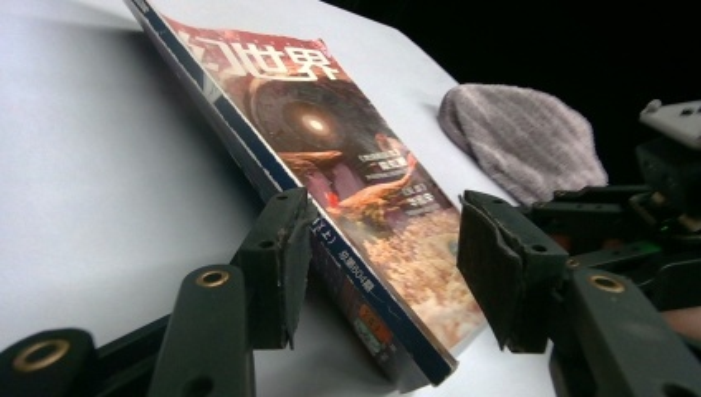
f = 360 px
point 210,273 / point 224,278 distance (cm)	0.3
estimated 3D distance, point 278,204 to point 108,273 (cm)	7.4
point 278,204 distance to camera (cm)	9.1
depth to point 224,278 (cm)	6.6
